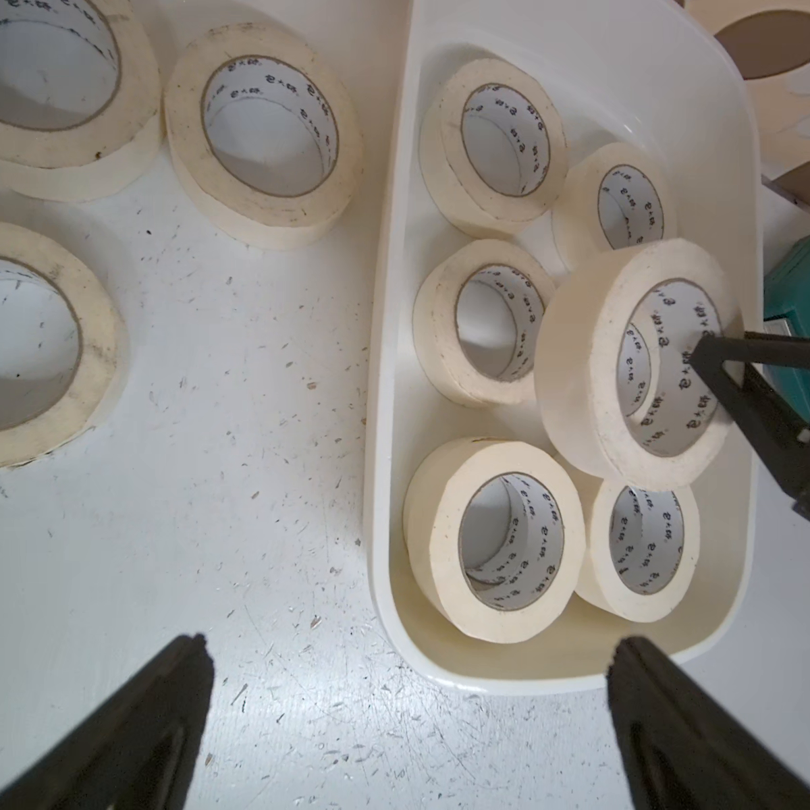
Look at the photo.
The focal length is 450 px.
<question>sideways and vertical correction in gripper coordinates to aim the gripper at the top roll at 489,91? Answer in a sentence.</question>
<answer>Shift 2.3 in right and 5.2 in up.</answer>
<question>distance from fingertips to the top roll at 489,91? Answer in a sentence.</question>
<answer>Distance is 14.7 in.</answer>
